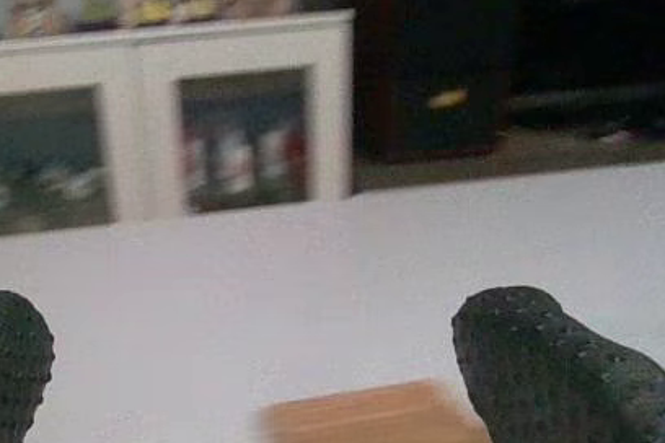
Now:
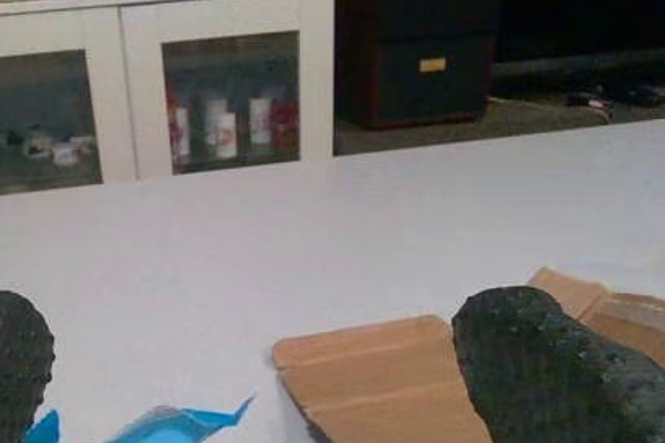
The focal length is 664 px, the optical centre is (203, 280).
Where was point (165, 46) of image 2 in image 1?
[179, 81]
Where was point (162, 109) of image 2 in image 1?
[174, 146]
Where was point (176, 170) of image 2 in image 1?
[188, 204]
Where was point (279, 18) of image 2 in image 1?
[294, 53]
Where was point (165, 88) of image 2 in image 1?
[178, 124]
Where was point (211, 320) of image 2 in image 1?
[207, 377]
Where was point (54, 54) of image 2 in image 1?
[69, 90]
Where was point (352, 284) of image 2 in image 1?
[353, 340]
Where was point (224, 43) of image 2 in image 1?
[238, 77]
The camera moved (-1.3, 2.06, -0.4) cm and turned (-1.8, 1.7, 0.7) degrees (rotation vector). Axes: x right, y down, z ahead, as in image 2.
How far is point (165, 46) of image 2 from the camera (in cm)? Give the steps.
In image 1: (179, 81)
Lens distortion: small
With the camera's turn undone = (179, 81) rotated by (1.8, -1.7, -0.7) degrees = (156, 58)
Disparity in y = 58 − 46 = 12 px
Pixels from centre = 58 − 280 = -222 px
Depth = (focal length × move down − pixels from centre × move ahead) / disparity = (664 × 2.06 − (-222) × (-0.4)) / 12 = (1367.84 − 88.8) / 12 = 1279.04 / 12 = 106.6 cm
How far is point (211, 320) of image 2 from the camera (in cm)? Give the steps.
In image 1: (207, 377)
Lens distortion: small
With the camera's turn undone = (207, 377) rotated by (1.8, -1.7, -0.7) degrees = (188, 356)
Disparity in y = 356 − 320 = 36 px
Pixels from centre = 356 − 280 = 76 px
Depth = (focal length × move down − pixels from centre × move ahead) / disparity = (664 × 2.06 − 76 × (-0.4)) / 36 = (1367.84 − (-30.4)) / 36 = 1398.24 / 36 = 38.8 cm
